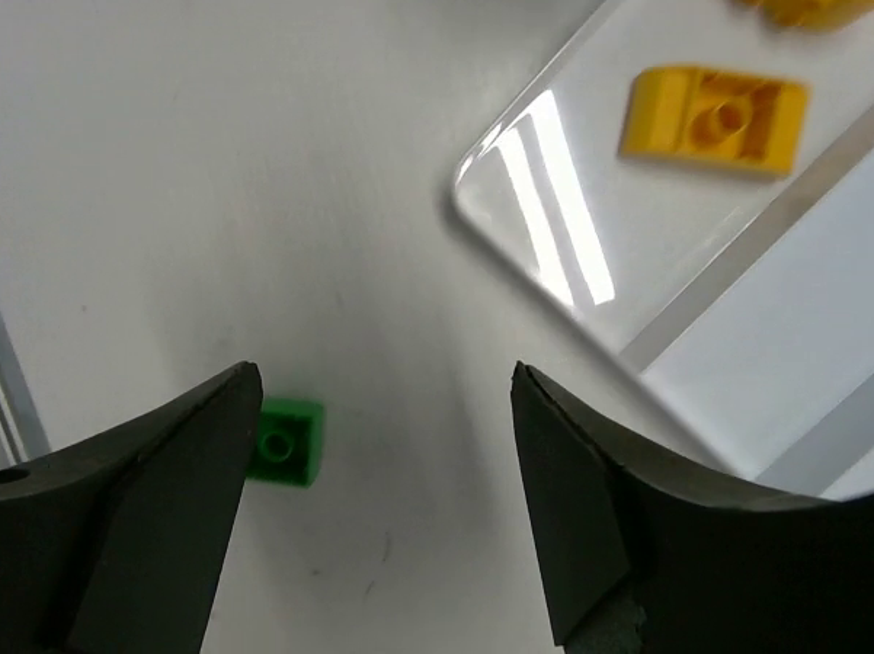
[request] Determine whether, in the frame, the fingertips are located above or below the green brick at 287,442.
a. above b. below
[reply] a.
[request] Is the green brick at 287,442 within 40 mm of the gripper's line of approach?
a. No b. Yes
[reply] a.
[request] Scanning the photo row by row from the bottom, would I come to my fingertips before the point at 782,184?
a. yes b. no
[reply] a.
